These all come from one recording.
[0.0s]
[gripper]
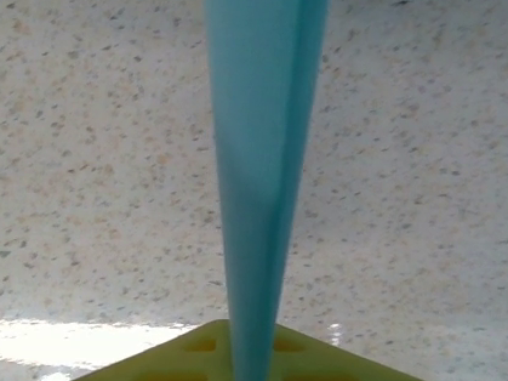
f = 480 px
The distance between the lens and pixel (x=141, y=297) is 22cm.
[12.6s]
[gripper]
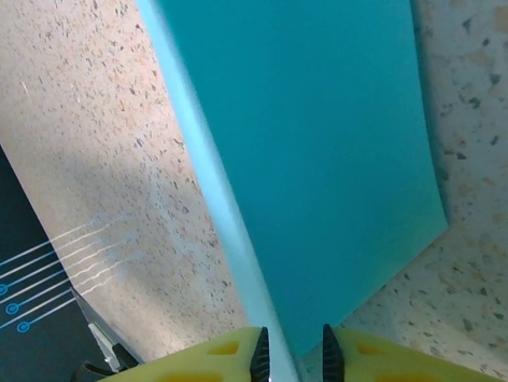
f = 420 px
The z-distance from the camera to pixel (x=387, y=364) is 7cm.
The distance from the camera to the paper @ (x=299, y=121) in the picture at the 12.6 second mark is 7cm.
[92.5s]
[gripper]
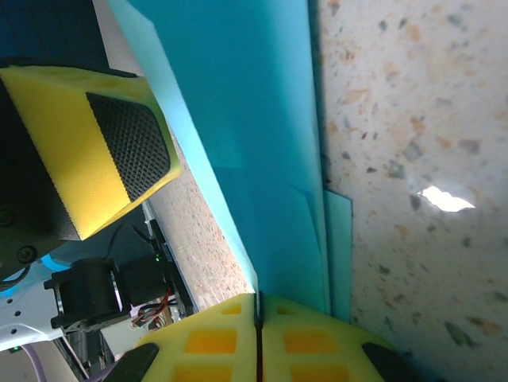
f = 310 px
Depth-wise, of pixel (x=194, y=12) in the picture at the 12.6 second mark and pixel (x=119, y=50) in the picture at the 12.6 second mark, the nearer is pixel (x=194, y=12) in the picture at the 12.6 second mark.
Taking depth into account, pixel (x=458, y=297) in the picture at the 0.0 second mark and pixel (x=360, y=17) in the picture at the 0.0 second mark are 14cm apart.
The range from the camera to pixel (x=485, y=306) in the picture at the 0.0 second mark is 24cm.
